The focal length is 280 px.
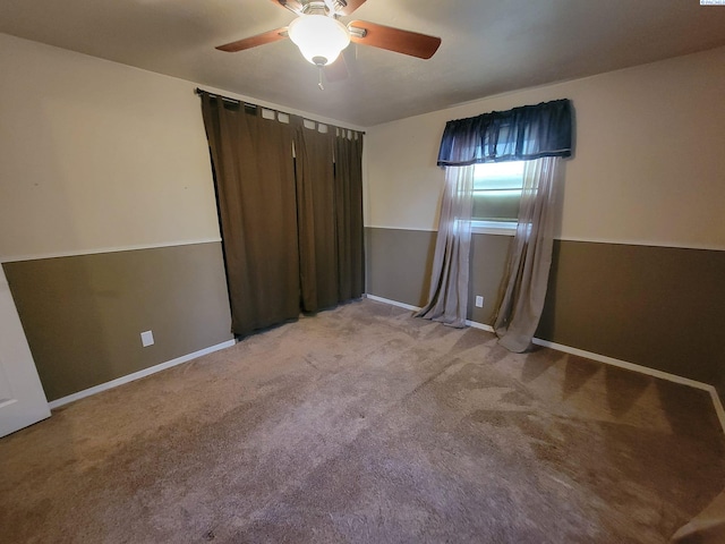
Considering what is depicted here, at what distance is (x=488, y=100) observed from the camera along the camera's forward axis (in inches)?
104

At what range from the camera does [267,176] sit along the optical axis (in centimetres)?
275

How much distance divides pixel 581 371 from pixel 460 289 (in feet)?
3.98

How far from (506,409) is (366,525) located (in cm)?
114

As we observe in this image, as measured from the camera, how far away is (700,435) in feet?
5.24

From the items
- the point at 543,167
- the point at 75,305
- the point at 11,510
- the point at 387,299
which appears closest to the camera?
the point at 11,510

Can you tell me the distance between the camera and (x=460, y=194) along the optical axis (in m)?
2.91

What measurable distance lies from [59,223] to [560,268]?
3785mm

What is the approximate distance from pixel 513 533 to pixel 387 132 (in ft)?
12.0

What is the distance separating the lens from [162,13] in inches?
55.9

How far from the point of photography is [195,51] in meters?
1.80

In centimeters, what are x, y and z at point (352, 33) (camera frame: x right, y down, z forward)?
(-4, -104, 122)

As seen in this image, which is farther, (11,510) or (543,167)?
(543,167)

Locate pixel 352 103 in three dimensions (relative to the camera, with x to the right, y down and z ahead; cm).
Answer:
(-9, -164, 274)

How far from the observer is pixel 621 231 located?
2189 millimetres

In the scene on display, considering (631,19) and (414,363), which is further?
(414,363)

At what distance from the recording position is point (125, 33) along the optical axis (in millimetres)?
1588

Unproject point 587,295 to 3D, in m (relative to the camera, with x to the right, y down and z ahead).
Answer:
(1.91, 0.20, 2.37)

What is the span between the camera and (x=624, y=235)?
2.18 m

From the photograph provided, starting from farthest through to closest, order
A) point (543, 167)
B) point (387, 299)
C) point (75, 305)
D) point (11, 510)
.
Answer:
point (387, 299) → point (543, 167) → point (75, 305) → point (11, 510)

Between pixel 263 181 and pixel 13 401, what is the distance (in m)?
2.26

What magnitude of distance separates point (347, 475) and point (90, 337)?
203 centimetres
